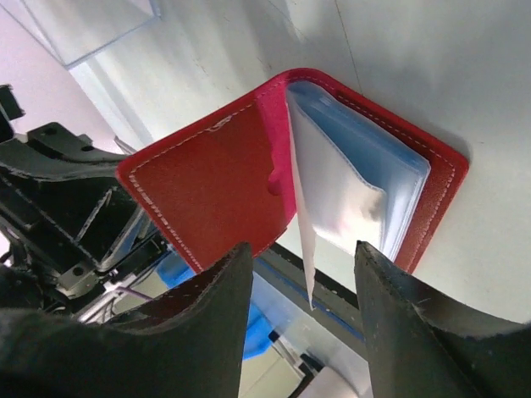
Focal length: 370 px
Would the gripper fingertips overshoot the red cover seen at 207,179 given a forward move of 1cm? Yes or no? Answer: no
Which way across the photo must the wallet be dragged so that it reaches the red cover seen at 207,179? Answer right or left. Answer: left
